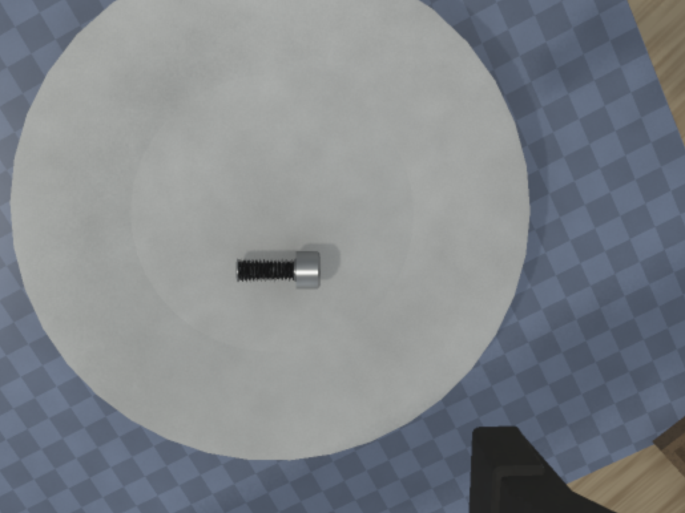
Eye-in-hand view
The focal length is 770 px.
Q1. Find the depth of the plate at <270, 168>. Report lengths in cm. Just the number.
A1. 37.2

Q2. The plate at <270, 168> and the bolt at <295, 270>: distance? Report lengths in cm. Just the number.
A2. 5.1

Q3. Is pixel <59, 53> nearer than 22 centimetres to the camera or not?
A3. no

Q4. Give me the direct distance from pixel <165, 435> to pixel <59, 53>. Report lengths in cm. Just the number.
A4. 19.4

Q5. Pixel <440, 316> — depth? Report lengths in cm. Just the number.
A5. 38.6

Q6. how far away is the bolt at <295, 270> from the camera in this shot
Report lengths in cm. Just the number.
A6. 37.0

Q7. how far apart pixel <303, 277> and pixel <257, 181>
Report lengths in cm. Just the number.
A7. 5.2

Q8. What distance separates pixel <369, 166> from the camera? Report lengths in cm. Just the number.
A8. 37.5

